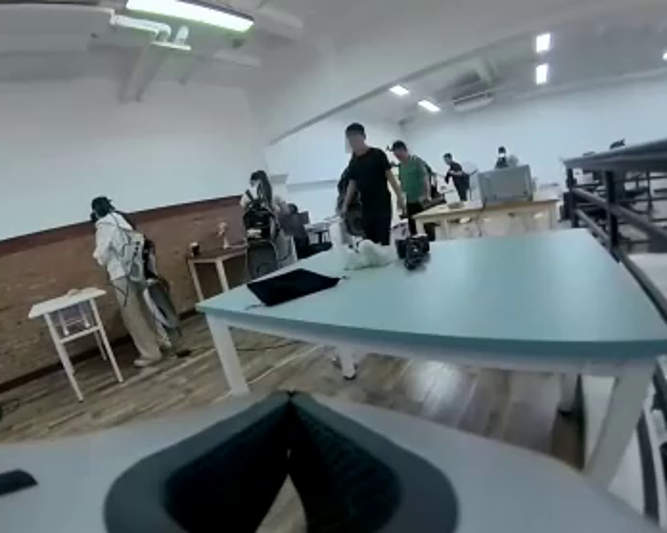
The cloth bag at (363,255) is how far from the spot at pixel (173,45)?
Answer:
2.55 meters
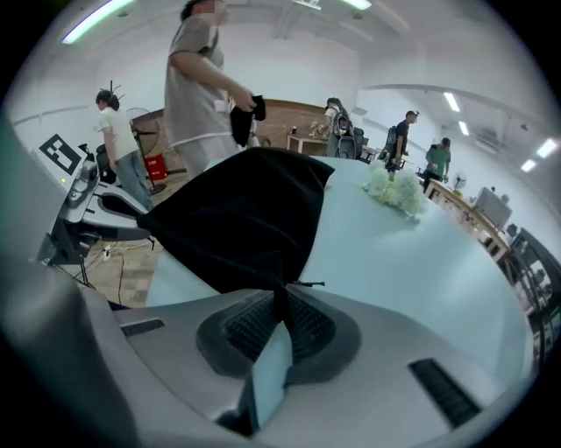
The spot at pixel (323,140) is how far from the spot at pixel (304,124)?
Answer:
0.68 meters
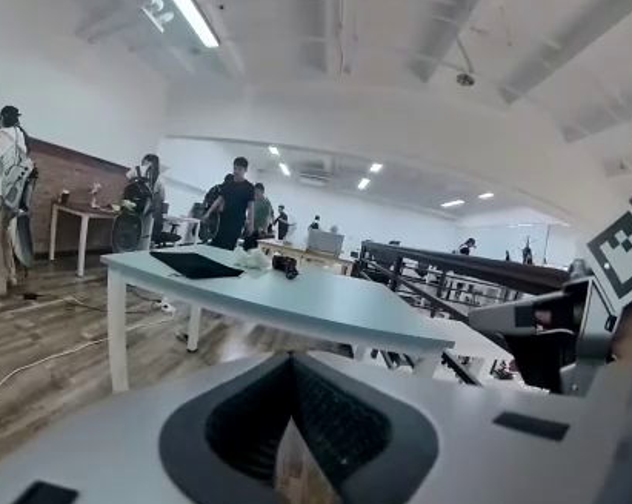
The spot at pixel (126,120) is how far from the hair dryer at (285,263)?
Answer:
3.45 meters
